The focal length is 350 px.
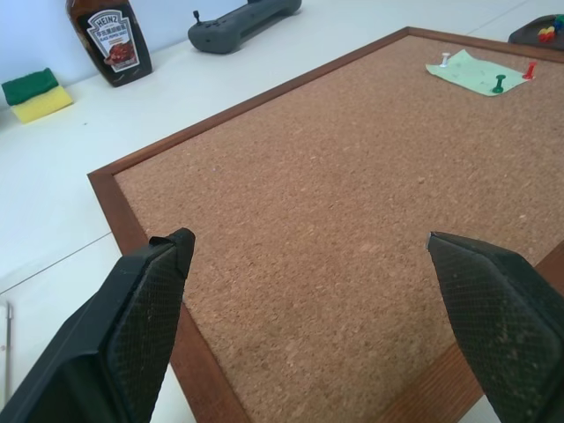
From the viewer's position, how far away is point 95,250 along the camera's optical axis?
0.24 metres

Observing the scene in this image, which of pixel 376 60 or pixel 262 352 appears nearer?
pixel 262 352

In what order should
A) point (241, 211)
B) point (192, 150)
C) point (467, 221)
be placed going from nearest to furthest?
1. point (467, 221)
2. point (241, 211)
3. point (192, 150)

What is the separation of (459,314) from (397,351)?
6.1 centimetres

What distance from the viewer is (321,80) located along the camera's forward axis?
0.34 meters

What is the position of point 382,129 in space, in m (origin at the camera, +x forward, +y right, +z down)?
(0.263, 0.075, -0.065)

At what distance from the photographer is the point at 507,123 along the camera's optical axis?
241 millimetres

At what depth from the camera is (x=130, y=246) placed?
21.4cm

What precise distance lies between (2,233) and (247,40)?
1.472 feet

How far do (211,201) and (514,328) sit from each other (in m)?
0.20

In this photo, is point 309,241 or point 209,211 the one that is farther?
point 209,211

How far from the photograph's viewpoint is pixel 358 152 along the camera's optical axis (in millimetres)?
246

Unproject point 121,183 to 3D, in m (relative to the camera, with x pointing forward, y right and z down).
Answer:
(0.271, -0.127, -0.024)

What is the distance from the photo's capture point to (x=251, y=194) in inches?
9.15

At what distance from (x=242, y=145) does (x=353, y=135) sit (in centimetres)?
8.8

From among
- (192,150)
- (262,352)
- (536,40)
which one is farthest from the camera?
(536,40)

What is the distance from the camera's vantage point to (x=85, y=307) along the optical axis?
2.58 inches

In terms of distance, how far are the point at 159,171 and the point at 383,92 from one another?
0.20 meters

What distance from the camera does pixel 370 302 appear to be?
159 millimetres

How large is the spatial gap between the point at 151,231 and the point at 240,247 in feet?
0.22

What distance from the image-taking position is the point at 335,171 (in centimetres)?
23.5

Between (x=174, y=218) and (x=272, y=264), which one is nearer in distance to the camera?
(x=272, y=264)

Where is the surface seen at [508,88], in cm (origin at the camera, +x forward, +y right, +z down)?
(27.4, 17.9, -10.1)
